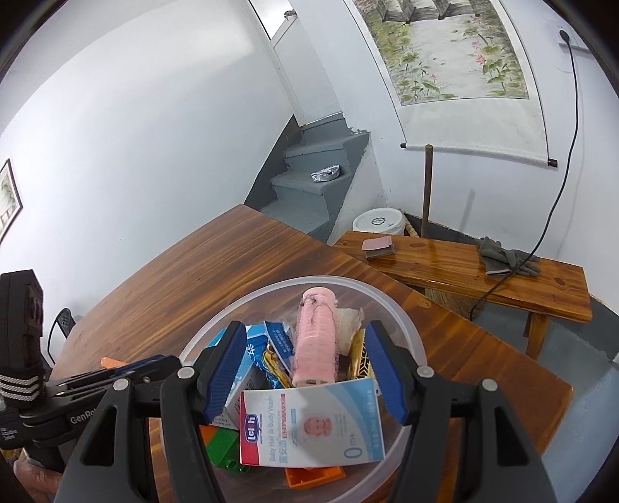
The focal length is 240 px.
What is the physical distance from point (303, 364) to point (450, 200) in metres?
1.17

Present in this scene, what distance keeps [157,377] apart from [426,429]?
0.570 feet

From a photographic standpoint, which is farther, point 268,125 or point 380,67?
point 268,125

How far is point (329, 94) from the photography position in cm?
135.5

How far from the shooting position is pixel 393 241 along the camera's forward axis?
865 millimetres

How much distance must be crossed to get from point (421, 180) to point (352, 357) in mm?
1190

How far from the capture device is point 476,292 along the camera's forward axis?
0.53 meters

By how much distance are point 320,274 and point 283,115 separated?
202.8cm

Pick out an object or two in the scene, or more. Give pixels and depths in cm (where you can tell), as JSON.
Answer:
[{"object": "baby-wash packet", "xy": [309, 421], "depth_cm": 10.0}, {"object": "pink hair roller", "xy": [315, 341], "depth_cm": 13.9}, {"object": "wooden bench", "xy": [464, 263], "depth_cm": 62.4}, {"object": "clear plastic bowl", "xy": [378, 300]}, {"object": "white bucket", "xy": [379, 220], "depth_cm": 127.5}]

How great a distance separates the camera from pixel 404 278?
70.2 centimetres

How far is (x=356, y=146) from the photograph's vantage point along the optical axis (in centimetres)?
123.6

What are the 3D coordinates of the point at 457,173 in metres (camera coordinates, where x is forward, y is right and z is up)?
(0.845, 0.682, 0.411)

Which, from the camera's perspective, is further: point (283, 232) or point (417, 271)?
point (417, 271)

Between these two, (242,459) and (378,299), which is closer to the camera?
(242,459)

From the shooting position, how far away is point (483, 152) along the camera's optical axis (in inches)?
25.98

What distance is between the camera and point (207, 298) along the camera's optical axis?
36.5 cm

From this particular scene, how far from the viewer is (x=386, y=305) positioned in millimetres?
177

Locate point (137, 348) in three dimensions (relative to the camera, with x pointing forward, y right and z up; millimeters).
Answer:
(323, -290, -144)
